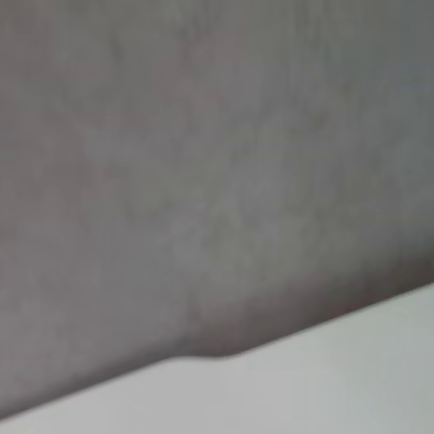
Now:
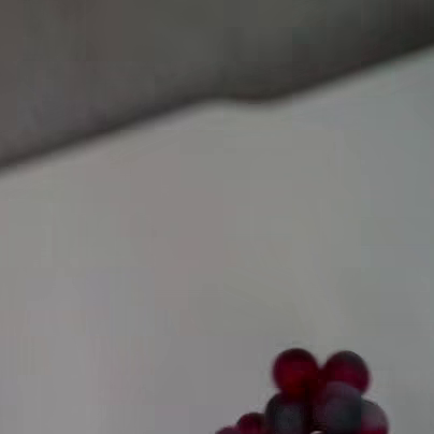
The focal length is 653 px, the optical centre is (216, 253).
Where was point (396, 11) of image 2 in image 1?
[322, 273]
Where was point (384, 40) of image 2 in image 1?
[315, 296]
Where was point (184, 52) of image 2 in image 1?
[139, 315]
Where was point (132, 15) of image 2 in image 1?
[92, 289]
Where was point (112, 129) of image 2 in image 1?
[75, 384]
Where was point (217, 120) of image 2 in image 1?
[171, 372]
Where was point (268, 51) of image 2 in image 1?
[214, 310]
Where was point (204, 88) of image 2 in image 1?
[159, 344]
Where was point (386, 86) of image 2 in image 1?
[320, 336]
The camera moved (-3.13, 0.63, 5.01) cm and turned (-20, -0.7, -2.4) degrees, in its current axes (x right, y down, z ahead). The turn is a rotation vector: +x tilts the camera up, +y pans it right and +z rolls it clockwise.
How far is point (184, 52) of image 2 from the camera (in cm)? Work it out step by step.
In image 1: (139, 315)
Lens distortion: small
With the camera's turn undone = (139, 315) rotated by (20, 0.7, 2.4) degrees = (147, 80)
Shift in x = 147 - 184 = -37 px
Pixels from centre = 147 - 216 = -69 px
Depth = (focal length * move right - pixels from centre * move ahead) / shift = (653 * (-3.13) - (-69) * 5.01) / (-37) = (-2043.89 - (-345.69)) / (-37) = -1698.2 / (-37) = 45.9 cm
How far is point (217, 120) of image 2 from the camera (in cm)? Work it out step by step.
In image 1: (171, 372)
Lens distortion: small
With the camera's turn undone = (171, 372) rotated by (20, 0.7, 2.4) degrees = (179, 140)
Shift in x = 179 - 217 = -38 px
Pixels from centre = 179 - 216 = -37 px
Depth = (focal length * move right - pixels from centre * move ahead) / shift = (653 * (-3.13) - (-37) * 5.01) / (-38) = (-2043.89 - (-185.37)) / (-38) = -1858.52 / (-38) = 48.9 cm
